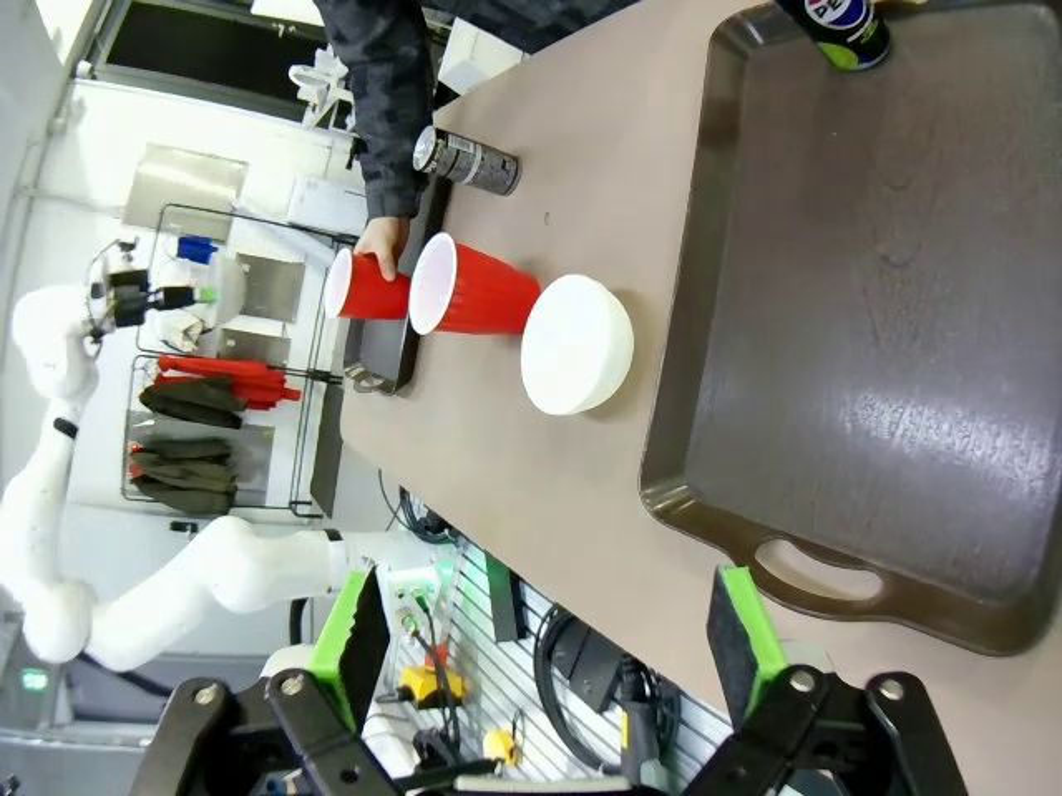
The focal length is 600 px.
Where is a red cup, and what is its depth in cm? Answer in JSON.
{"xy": [467, 291], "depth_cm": 52.6}
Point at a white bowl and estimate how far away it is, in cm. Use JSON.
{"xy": [576, 352], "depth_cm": 45.2}
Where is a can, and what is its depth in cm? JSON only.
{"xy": [452, 156], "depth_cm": 60.3}
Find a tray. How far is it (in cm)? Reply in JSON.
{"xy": [857, 410], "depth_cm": 30.8}
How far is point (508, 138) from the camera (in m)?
0.688
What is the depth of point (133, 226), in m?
2.932
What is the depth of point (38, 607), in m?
0.661
